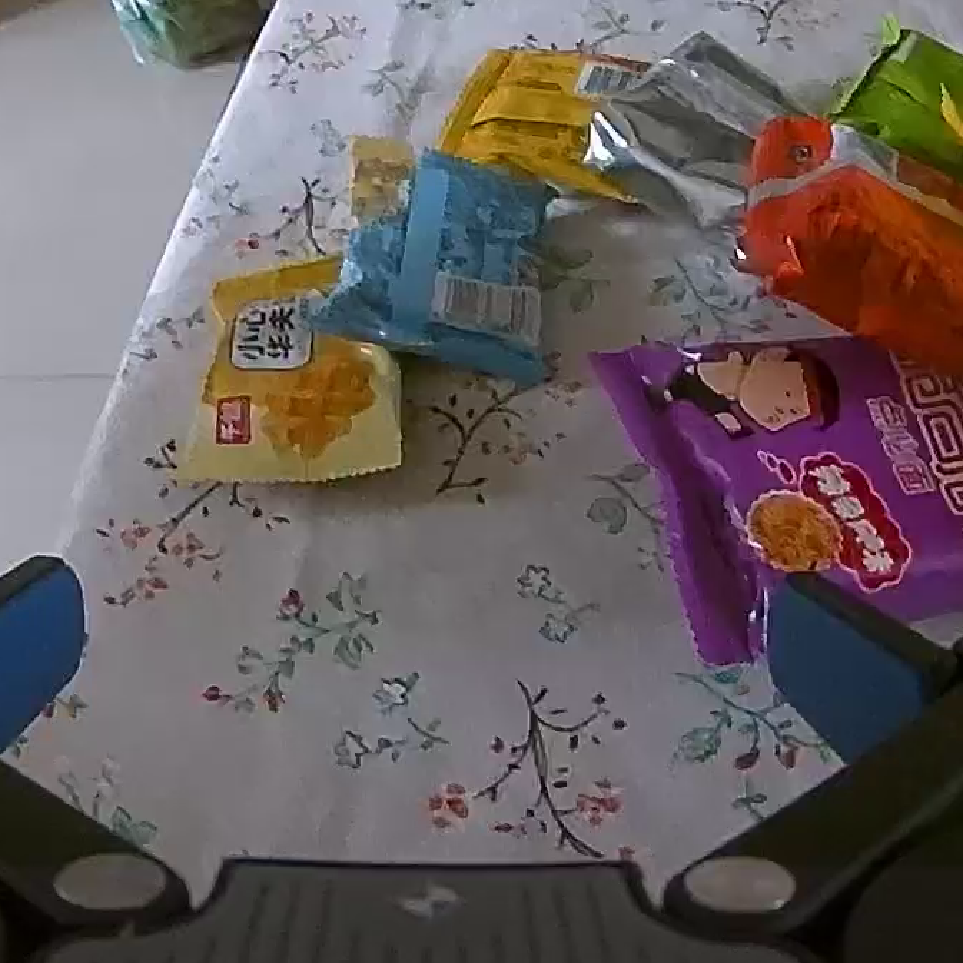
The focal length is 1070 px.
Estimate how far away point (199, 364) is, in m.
0.350
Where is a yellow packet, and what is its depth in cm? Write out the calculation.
Position in the image: (292, 401)
Endpoints: (209, 369), (398, 369)
Size in the image = 398 - 209 = 189 px
Physical size ≈ 6.0 cm
Distance = focal length * physical size / size in the image = 1070 * 6.0 / 189 = 34.0 cm
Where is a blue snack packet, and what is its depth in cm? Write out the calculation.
Position in the image: (435, 278)
Endpoints: (351, 235), (537, 282)
Size in the image = sqrt((537 - 351)^2 + (282 - 235)^2) = 192 px
Physical size ≈ 5.8 cm
Distance = focal length * physical size / size in the image = 1070 * 5.8 / 192 = 32.3 cm
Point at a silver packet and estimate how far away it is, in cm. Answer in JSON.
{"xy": [674, 135], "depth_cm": 31.9}
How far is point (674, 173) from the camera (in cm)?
31.1
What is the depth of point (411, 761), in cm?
25.0
